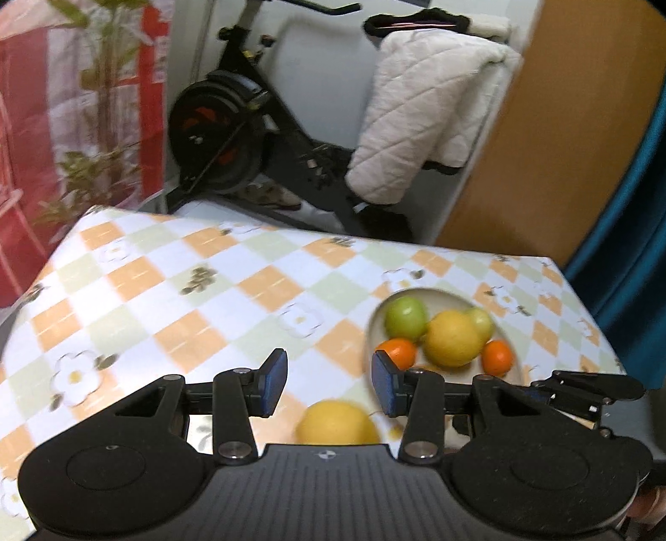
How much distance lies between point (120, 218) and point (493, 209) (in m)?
0.696

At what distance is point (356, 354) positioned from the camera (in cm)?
31.0

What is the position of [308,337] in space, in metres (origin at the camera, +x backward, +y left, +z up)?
(-0.311, 0.025, -0.066)

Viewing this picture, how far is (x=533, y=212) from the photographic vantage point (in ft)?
1.910

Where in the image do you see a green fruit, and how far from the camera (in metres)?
[404, 319], 0.305 metres

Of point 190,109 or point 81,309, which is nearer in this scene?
point 81,309

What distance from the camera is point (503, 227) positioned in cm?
63.1

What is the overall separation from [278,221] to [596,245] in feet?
3.703

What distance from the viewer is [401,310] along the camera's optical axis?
30.8cm

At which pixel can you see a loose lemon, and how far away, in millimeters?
(337, 423), 201 millimeters

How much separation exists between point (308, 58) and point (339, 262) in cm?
105.8

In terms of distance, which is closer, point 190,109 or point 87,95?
point 87,95

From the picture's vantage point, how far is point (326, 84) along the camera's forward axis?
3.604 feet

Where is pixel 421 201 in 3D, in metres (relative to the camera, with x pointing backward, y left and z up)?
(-1.247, -0.364, 0.283)

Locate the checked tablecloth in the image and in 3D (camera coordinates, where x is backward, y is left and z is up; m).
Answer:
[173, 291], at (-0.309, 0.170, -0.022)

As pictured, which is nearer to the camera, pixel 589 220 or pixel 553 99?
pixel 553 99

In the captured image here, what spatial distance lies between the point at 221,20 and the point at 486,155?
1.252 metres

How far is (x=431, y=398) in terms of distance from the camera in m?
0.085

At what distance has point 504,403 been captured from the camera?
8.2cm

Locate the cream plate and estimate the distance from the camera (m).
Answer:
(462,375), 0.311 m

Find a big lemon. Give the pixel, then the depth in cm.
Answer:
[451,338], 28.3 cm

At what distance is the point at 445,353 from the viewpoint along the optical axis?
286 millimetres
